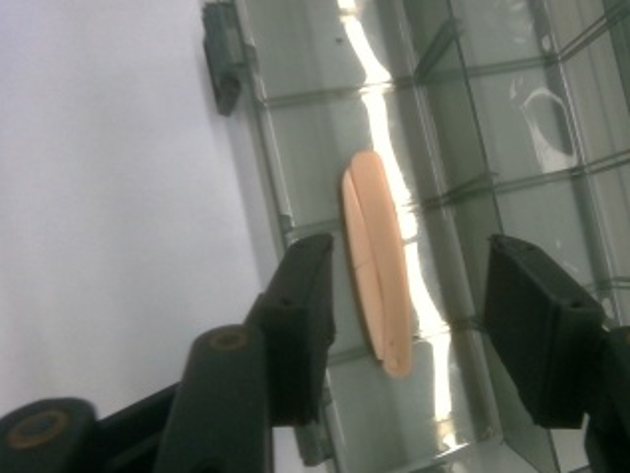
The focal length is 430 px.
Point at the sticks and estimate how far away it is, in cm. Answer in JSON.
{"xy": [378, 261], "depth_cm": 15.1}
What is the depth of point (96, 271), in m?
0.15
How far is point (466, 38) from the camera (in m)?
0.17
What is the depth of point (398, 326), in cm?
15.1
